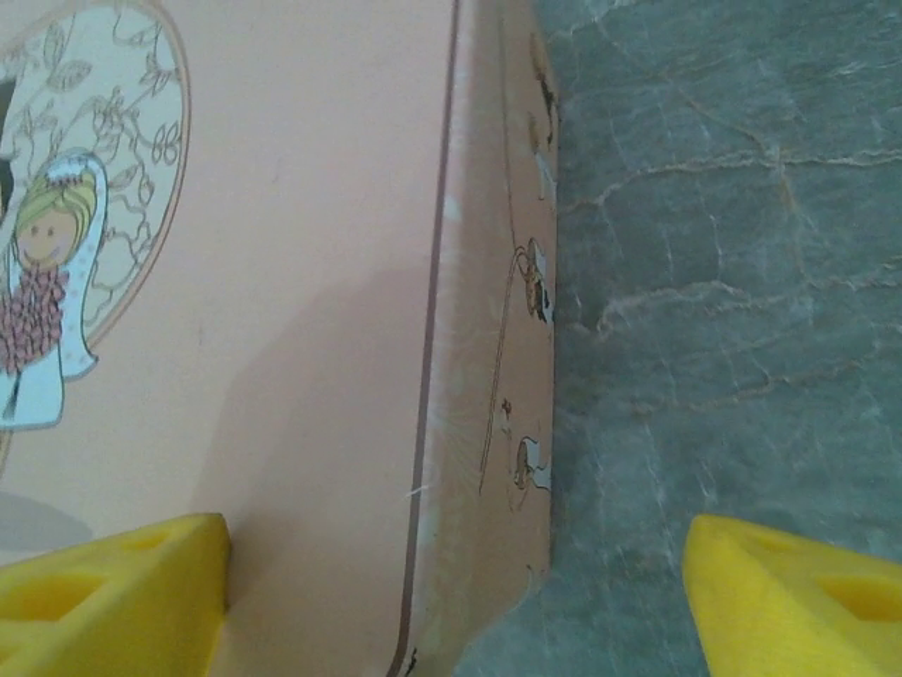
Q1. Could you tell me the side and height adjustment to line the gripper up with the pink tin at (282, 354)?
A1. Left 3.2 centimeters, up 2.5 centimeters.

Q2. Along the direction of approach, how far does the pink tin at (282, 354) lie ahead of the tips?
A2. Around 2.0 centimeters.

